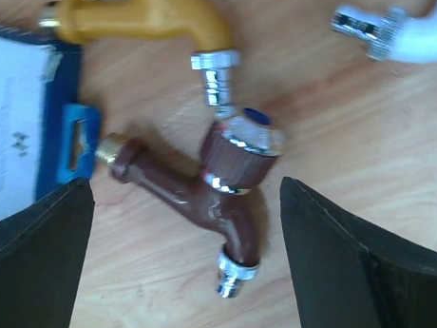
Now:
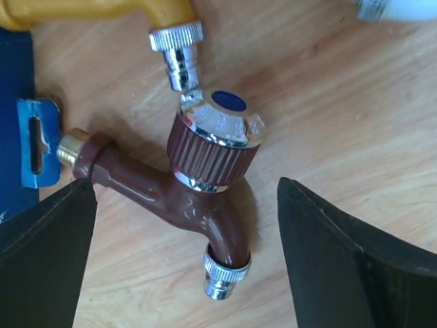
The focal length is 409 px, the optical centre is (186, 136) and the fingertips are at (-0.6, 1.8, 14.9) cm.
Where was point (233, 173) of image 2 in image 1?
[255, 178]
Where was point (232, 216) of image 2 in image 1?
[247, 220]
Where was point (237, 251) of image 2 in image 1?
[249, 253]
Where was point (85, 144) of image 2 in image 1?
[124, 147]
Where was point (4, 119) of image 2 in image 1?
[53, 118]
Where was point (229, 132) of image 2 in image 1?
[256, 140]
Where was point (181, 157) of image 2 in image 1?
[211, 160]
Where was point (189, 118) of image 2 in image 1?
[223, 126]
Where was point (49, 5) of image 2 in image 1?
[109, 24]
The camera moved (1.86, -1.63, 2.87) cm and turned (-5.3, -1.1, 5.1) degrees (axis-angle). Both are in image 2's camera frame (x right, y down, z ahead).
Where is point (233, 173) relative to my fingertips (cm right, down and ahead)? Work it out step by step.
Match in image 1: (255, 178)
Lens distortion: small
With the camera's turn undone = (255, 178) rotated by (5.3, 1.1, -5.1) degrees = (265, 134)
Disparity in y = 134 - 173 = -39 px
Pixels from centre = 134 - 136 = -2 px
Depth = (focal length * move down - pixels from centre * move ahead) / disparity = (409 * (-1.63) - (-2) * 2.87) / (-39) = (-666.67 - (-5.74)) / (-39) = -660.93 / (-39) = 16.9 cm
Right of the camera = (x - centre x) * depth / focal length = (233 - 186) * 16.9 / 409 = 1.9 cm
Down from the camera = (y - centre y) * depth / focal length = (173 - 136) * 16.9 / 409 = 1.5 cm
From the fingertips = (right, down, depth) - fingertips = (1.9, 1.5, 16.9) - (-0.6, 1.8, 14.9) = (2.5, -0.3, 2.0) cm
If I closed now, would that point be between the fingertips? maybe
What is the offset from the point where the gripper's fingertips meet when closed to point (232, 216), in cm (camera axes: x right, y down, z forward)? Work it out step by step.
Match in image 1: (247, 220)
Lens distortion: small
With the camera's turn undone = (247, 220) rotated by (5.3, 1.1, -5.1) degrees = (260, 175)
Disparity in y = 175 - 216 = -41 px
Pixels from centre = 175 - 136 = 39 px
Depth = (focal length * move down - pixels from centre * move ahead) / disparity = (409 * (-1.63) - 39 * 2.87) / (-41) = (-666.67 - 111.93) / (-41) = -778.6 / (-41) = 19.0 cm
Right of the camera = (x - centre x) * depth / focal length = (232 - 186) * 19.0 / 409 = 2.1 cm
Down from the camera = (y - centre y) * depth / focal length = (216 - 136) * 19.0 / 409 = 3.7 cm
From the fingertips = (right, down, depth) - fingertips = (2.1, 3.7, 19.0) - (-0.6, 1.8, 14.9) = (2.7, 1.9, 4.1) cm
If I closed now, would that point be between the fingertips? no
